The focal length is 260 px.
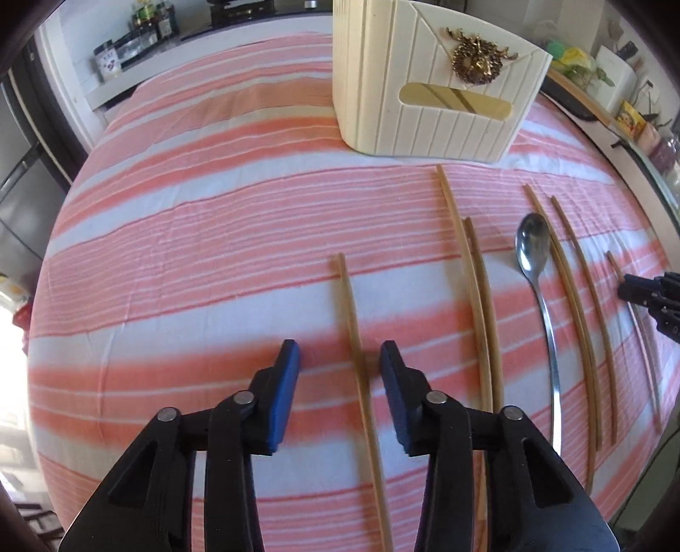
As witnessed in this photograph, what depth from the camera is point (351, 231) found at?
0.503ft

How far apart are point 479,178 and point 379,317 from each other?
0.148 metres

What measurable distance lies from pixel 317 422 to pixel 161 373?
0.089m

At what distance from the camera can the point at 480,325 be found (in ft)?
0.425

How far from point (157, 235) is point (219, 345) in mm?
96

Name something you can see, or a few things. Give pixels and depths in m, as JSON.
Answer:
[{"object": "striped cloth", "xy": [191, 238], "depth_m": 0.149}]

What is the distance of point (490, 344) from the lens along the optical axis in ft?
0.413

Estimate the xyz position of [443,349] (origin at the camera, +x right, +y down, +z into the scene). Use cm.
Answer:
(5.4, 3.5, 12.5)

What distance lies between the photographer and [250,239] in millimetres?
149

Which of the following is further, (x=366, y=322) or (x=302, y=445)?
(x=366, y=322)

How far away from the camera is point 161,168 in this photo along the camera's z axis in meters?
0.179

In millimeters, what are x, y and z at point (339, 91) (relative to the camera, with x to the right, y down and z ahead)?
(1, -157, 175)

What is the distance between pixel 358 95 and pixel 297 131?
7.0 cm

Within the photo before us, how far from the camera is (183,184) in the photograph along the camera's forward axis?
0.169 meters

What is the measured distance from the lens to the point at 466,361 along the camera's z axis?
0.400 ft

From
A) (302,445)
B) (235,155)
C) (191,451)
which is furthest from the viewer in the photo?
(235,155)

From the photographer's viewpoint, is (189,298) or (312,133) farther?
(312,133)

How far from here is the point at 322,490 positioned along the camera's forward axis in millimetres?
94
